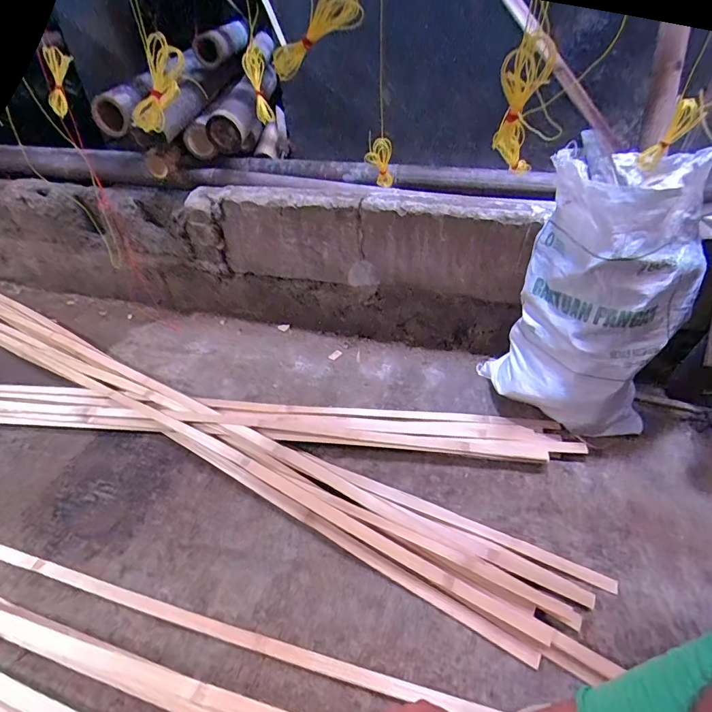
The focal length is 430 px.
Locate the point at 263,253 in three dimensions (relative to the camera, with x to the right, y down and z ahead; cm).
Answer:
(-21.9, -24.2, 101.4)

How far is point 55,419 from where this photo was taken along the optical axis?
0.904 meters

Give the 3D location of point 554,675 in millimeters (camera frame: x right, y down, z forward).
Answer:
(254, 409, 550)

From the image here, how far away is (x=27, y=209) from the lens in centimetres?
116.1

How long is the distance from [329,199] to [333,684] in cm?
82.3

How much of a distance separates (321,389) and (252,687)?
54.7 cm

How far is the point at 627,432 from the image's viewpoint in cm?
84.0

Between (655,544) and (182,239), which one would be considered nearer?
(655,544)

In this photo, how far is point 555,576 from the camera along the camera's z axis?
64.5cm

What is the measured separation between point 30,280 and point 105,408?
0.702 meters

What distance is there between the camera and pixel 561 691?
1.763ft

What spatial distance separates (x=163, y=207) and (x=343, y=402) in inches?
26.89

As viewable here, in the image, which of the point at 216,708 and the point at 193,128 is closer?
the point at 216,708

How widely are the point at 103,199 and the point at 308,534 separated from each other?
96.7 cm

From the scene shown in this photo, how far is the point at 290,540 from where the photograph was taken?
2.302ft

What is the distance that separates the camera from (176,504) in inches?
30.14

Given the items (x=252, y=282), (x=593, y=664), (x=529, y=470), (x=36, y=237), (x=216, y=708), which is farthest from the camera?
(x=36, y=237)

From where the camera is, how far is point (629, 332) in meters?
0.693

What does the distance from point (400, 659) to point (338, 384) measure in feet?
1.752

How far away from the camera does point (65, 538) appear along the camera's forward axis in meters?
0.727

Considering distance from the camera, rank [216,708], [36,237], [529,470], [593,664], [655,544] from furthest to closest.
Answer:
1. [36,237]
2. [529,470]
3. [655,544]
4. [593,664]
5. [216,708]

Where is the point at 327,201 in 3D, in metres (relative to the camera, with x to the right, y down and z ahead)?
(-0.059, -0.321, 0.893)

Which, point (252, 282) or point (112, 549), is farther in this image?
point (252, 282)
